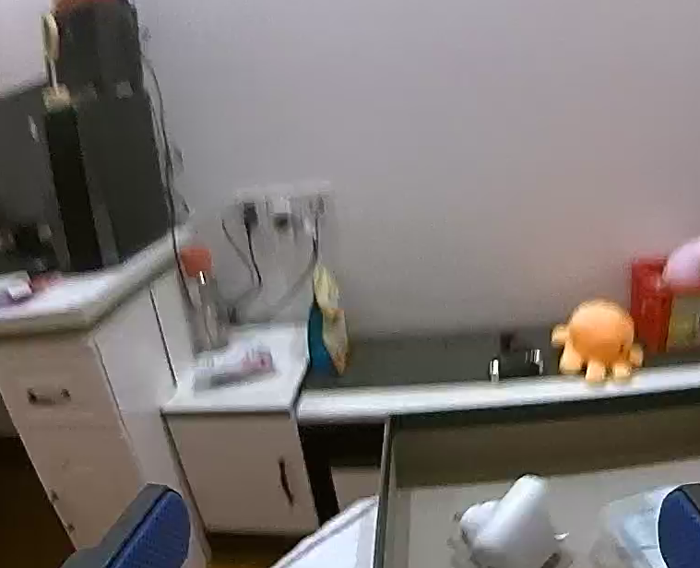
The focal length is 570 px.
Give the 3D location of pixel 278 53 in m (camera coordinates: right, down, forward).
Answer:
(-0.176, -0.539, 1.251)

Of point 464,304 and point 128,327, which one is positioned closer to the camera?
point 128,327

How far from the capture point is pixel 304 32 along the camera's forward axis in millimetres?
1228

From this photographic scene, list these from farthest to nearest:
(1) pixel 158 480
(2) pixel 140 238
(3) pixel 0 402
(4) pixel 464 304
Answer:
(3) pixel 0 402, (4) pixel 464 304, (2) pixel 140 238, (1) pixel 158 480

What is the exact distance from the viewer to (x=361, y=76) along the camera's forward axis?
124.5cm

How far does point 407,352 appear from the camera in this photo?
51.51 inches

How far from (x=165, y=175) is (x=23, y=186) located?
0.379 meters

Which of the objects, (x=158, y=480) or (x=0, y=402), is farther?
(x=0, y=402)

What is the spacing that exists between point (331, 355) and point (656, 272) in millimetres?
801

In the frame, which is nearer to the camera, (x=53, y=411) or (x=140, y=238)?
(x=53, y=411)

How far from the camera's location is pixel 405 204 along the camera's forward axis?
52.15 inches

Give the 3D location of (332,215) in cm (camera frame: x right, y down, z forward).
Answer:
(-4.3, -16.4, 135.5)

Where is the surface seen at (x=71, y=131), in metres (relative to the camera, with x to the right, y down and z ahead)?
(-0.565, -0.310, 1.017)

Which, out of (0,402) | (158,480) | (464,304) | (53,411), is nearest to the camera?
(53,411)

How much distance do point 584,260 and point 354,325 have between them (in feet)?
1.961

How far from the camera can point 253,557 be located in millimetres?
1253

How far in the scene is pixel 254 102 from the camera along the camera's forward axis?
129.4 centimetres

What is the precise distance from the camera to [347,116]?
4.196 feet

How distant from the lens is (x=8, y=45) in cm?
131.7

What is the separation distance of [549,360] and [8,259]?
1.375 meters

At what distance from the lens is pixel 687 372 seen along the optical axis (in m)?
1.025

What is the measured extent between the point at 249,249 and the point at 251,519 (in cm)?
64.7

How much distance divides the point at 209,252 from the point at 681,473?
1.144m
